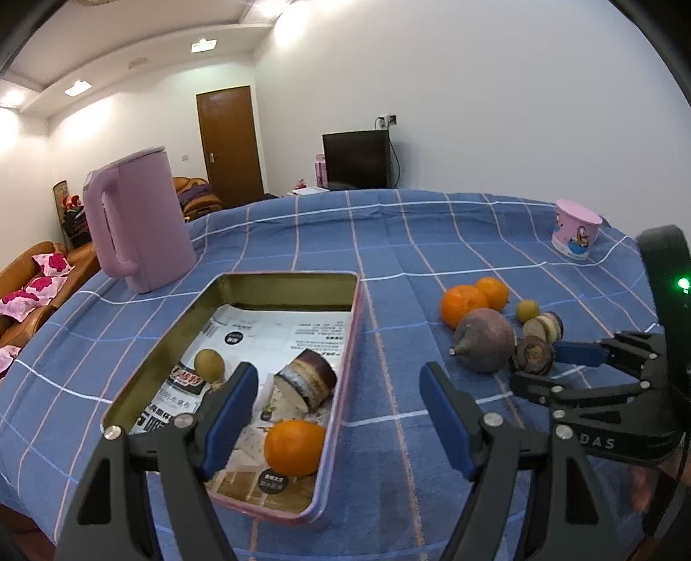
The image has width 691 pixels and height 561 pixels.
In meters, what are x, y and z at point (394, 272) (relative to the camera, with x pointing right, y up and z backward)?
(0.060, 0.010, -0.327)

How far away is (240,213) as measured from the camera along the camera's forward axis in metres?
0.450

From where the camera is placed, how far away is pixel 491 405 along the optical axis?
156mm

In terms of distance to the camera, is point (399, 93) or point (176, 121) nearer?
point (399, 93)

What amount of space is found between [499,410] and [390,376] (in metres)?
0.088

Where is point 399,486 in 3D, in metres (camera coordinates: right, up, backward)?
(0.032, -0.115, -0.116)

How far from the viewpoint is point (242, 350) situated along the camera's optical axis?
0.221 m

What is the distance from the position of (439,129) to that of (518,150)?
0.496 meters

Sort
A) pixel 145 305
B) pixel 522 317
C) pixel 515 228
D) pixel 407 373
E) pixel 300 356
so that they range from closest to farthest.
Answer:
1. pixel 300 356
2. pixel 407 373
3. pixel 522 317
4. pixel 145 305
5. pixel 515 228

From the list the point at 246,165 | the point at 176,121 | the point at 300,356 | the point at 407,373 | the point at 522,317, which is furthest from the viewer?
the point at 246,165

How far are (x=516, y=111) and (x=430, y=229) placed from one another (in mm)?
1005

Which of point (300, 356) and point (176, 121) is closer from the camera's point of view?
point (300, 356)

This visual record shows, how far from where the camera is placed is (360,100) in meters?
1.679

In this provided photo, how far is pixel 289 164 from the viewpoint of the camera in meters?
3.167

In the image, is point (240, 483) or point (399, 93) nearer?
point (240, 483)

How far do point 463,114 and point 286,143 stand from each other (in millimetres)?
2516

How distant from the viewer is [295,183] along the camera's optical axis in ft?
10.496

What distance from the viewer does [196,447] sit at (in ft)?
0.191

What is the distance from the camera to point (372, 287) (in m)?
0.302

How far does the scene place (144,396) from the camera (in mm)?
146

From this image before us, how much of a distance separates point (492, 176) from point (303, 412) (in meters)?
1.342

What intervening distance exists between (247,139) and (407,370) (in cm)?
451.4

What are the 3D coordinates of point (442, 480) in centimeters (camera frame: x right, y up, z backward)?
(5.7, -11.4, -11.5)
